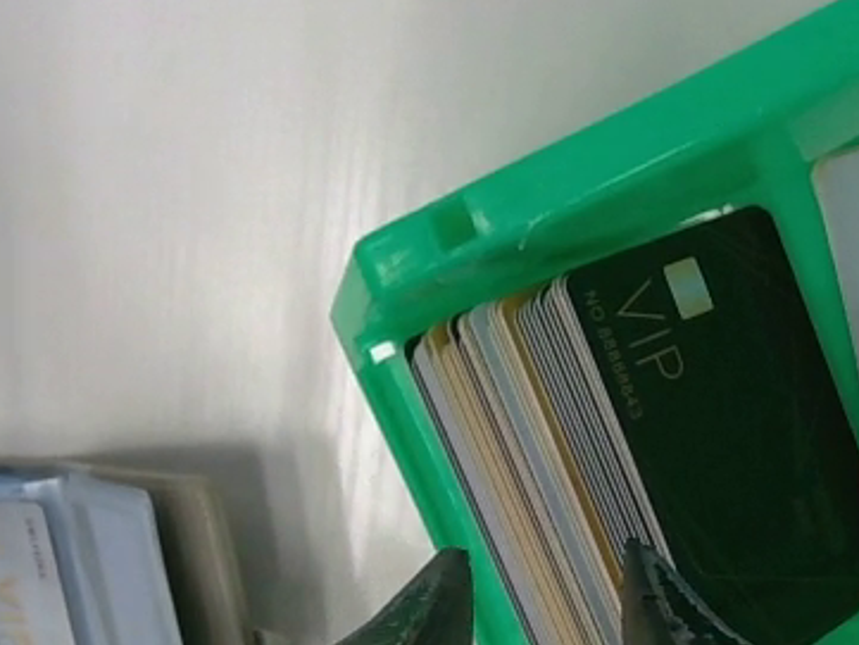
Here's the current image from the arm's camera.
left or right: the black card at pixel <726, 431> position relative to gripper in the image?
right
Considering only straight-line distance, is the green plastic tray at pixel <524, 217> more than 4 centimeters from the gripper's fingertips?
yes
Where is the green plastic tray at pixel <524, 217> vertically in the frame compared to the black card at pixel <726, 431>, up or down?
up
